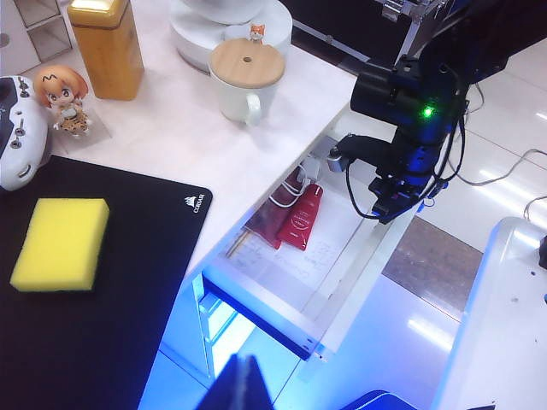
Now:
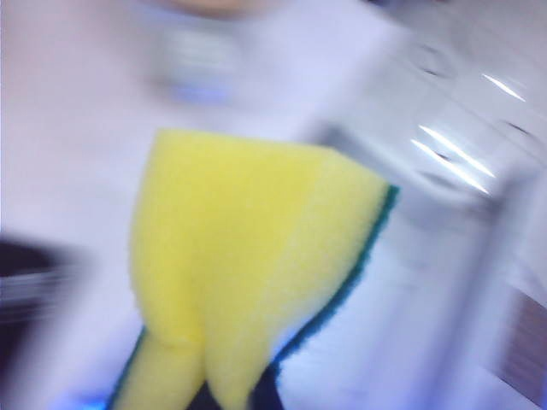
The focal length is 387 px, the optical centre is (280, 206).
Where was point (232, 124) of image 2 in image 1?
[276, 139]
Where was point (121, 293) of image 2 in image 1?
[230, 206]
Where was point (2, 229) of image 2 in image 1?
[182, 182]
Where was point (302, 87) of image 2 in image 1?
[312, 120]
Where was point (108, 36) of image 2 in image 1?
[217, 105]
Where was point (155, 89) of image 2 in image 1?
[239, 126]
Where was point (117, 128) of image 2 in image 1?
[224, 143]
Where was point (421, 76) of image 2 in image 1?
hidden
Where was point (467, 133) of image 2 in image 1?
[496, 164]
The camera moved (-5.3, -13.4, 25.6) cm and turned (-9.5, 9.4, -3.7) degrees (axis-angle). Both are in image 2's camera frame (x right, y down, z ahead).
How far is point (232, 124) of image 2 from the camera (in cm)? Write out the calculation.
Match in image 1: (276, 139)
Lens distortion: small
Corrected for the turn = (276, 139) rotated by (9.5, -9.4, 3.7) degrees = (217, 66)
Disparity in y = 66 − 124 = -58 px
Pixels from centre = 66 − 206 = -140 px
Depth = (focal length × move down − pixels from centre × move ahead) / disparity = (387 × (-13.4) − (-140) × 25.6) / (-58) = (-5185.8 − (-3584)) / (-58) = -1601.8 / (-58) = 27.6 cm
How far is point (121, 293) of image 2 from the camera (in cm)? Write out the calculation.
Match in image 1: (230, 206)
Lens distortion: small
Corrected for the turn = (230, 206) rotated by (9.5, -9.4, 3.7) degrees = (164, 134)
Disparity in y = 134 − 293 = -159 px
Pixels from centre = 134 − 206 = -72 px
Depth = (focal length × move down − pixels from centre × move ahead) / disparity = (387 × (-13.4) − (-72) × 25.6) / (-159) = (-5185.8 − (-1843.2)) / (-159) = -3342.6 / (-159) = 21.0 cm
